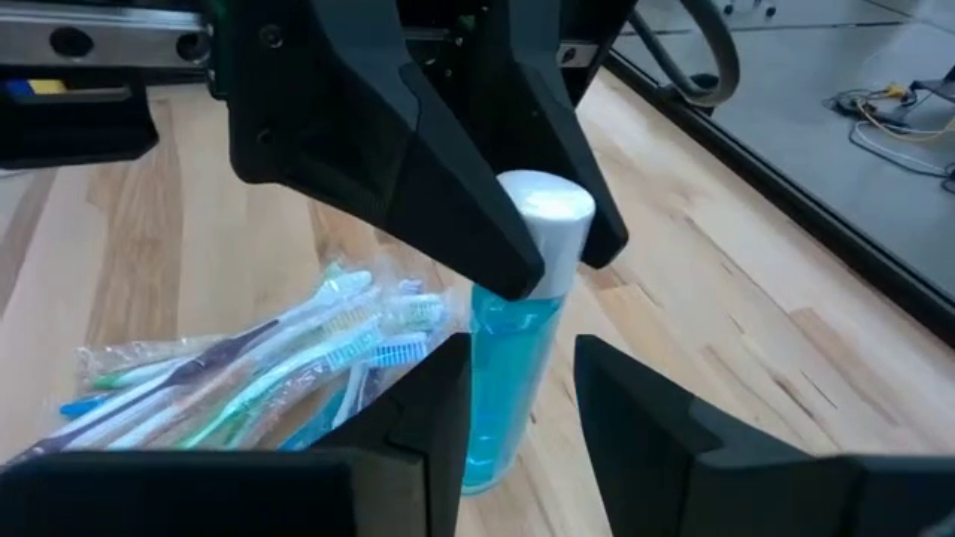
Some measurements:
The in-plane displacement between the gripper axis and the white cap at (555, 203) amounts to zero centimetres right and three centimetres up.
